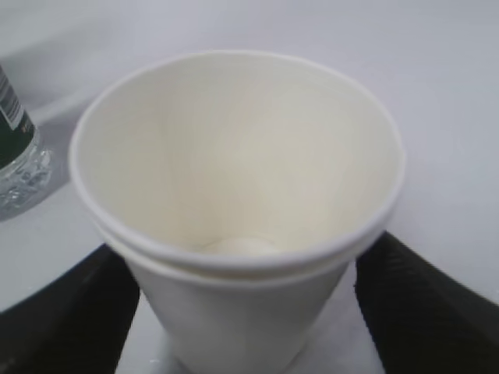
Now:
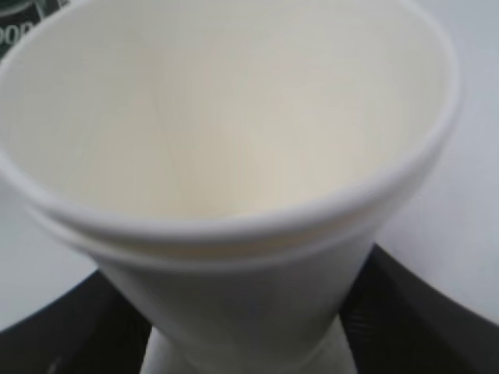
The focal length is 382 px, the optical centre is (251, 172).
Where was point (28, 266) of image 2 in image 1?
[17, 294]
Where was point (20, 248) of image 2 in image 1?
[8, 278]
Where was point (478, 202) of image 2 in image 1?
[408, 199]
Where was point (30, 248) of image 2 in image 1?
[17, 277]
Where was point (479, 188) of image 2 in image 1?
[409, 187]
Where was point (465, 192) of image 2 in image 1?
[398, 192]
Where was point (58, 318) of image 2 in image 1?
on the gripper
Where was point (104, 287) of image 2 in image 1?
on the gripper
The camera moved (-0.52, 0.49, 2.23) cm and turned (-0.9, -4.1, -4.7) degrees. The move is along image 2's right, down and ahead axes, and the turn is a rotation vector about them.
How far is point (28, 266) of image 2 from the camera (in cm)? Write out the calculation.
Same point in image 1: (17, 294)
Lens distortion: small
Without the rotation = (17, 294) rotated by (0.9, 4.1, 4.7) degrees = (46, 265)
Disparity in x = 46 - 28 = 18 px
Pixels from centre = 46 - 251 = -205 px
Depth = (focal length * move right - pixels from centre * move ahead) / disparity = (382 * (-0.52) - (-205) * 2.23) / 18 = (-198.64 - (-457.15)) / 18 = 258.51 / 18 = 14.4 cm
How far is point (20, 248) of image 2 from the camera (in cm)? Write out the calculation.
Same point in image 1: (8, 278)
Lens distortion: small
Without the rotation = (8, 278) rotated by (0.9, 4.1, 4.7) degrees = (38, 249)
Disparity in x = 38 - 20 = 18 px
Pixels from centre = 38 - 251 = -213 px
Depth = (focal length * move right - pixels from centre * move ahead) / disparity = (382 * (-0.52) - (-213) * 2.23) / 18 = (-198.64 - (-474.99)) / 18 = 276.35 / 18 = 15.4 cm
